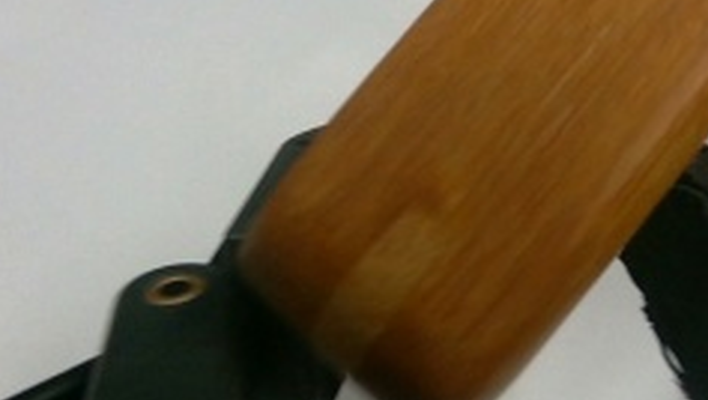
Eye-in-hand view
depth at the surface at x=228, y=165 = 23.9 cm
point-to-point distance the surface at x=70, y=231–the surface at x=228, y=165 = 5.5 cm
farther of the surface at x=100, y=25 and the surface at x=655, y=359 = the surface at x=100, y=25
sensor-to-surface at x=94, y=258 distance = 20.6 cm
